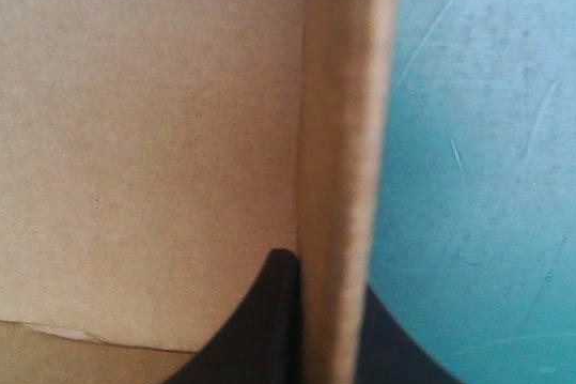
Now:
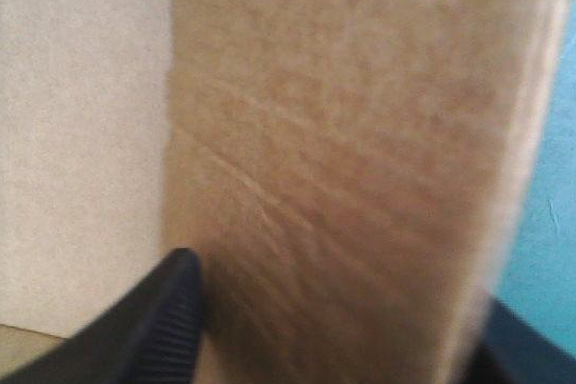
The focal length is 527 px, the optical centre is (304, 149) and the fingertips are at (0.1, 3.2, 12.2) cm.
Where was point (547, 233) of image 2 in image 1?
[452, 173]
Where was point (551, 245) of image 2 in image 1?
[456, 183]
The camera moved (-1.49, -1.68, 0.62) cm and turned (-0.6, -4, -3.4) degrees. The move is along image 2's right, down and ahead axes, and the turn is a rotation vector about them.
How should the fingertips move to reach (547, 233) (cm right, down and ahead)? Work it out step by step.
Same point in image 1: (452, 173)
Lens distortion: small
With the camera's turn undone = (452, 173) rotated by (0.6, 4, 3.4) degrees = (491, 178)
Parallax in x = 491 - 547 = -56 px
Pixels from centre = 491 - 304 = 187 px
Depth = (focal length · move right - pixels from centre · move ahead) / parallax = (527 · (-1.49) - 187 · 0.62) / (-56) = (-785.23 - 115.94) / (-56) = -901.17 / (-56) = 16.1 cm
Right of the camera = (x - centre x) · depth / focal length = (547 - 304) · 16.1 / 527 = 7.4 cm
Down from the camera = (y - centre y) · depth / focal length = (233 - 149) · 16.1 / 527 = 2.6 cm
From the fingertips = (right, down, depth) - fingertips = (7.4, 2.6, 16.1) - (0.1, 3.2, 12.2) = (7.3, -0.6, 3.9) cm
Between the fingers? no
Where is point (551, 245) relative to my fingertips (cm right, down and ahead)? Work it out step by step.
Same point in image 1: (456, 183)
Lens distortion: small
With the camera's turn undone = (456, 183) rotated by (0.6, 4, 3.4) degrees = (494, 188)
Parallax in x = 494 - 551 = -57 px
Pixels from centre = 494 - 304 = 190 px
Depth = (focal length · move right - pixels from centre · move ahead) / parallax = (527 · (-1.49) - 190 · 0.62) / (-57) = (-785.23 - 117.8) / (-57) = -903.03 / (-57) = 15.8 cm
Right of the camera = (x - centre x) · depth / focal length = (551 - 304) · 15.8 / 527 = 7.4 cm
Down from the camera = (y - centre y) · depth / focal length = (245 - 149) · 15.8 / 527 = 2.9 cm
From the fingertips = (right, down, depth) - fingertips = (7.4, 2.9, 15.8) - (0.1, 3.2, 12.2) = (7.3, -0.3, 3.6) cm
Between the fingers? no
